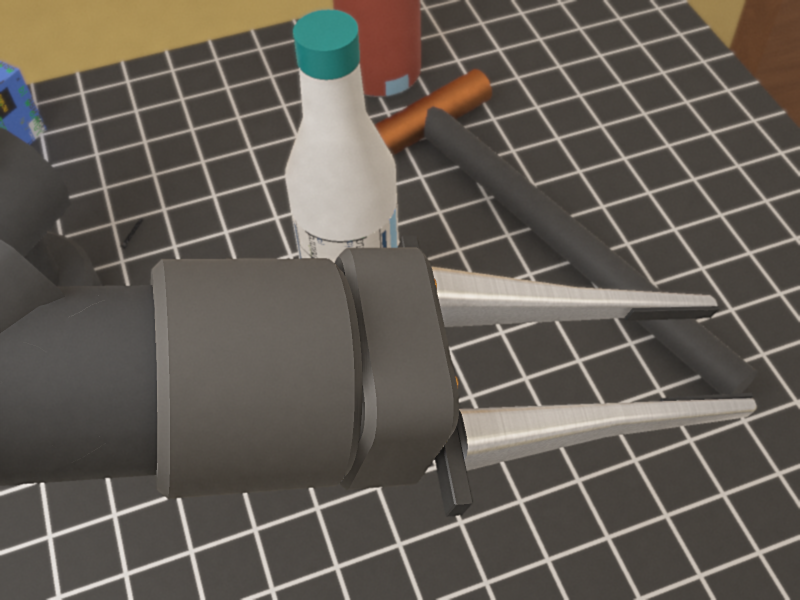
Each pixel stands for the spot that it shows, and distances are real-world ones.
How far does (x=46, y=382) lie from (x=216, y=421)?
45 millimetres

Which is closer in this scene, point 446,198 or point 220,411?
point 220,411

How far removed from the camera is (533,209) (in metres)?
0.64

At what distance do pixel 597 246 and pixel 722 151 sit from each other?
15.8 cm

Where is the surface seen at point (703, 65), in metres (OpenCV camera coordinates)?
(0.246, -0.190, 0.752)

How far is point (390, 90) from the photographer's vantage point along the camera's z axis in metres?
0.73

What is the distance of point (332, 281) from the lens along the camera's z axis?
0.27 meters

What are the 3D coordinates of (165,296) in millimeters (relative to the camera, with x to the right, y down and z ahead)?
(-64, -1, 253)

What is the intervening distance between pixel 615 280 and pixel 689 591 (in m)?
0.20

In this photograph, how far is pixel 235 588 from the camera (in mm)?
509

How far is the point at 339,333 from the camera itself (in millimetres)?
259

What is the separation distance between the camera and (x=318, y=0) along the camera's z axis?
189.8cm

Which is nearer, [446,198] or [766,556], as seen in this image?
[766,556]

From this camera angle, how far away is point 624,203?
2.188 ft

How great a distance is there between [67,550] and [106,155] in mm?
313

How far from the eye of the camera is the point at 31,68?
179.3cm

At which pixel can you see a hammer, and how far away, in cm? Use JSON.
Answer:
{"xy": [553, 221], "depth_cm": 62.7}

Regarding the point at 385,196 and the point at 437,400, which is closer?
the point at 437,400
